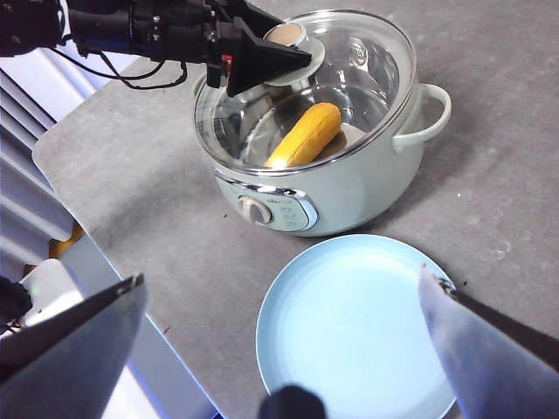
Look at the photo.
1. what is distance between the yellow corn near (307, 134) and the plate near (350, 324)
209 mm
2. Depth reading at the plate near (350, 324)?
395 mm
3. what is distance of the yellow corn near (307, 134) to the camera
443 mm
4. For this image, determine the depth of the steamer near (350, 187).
379 mm
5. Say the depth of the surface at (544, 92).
484 mm
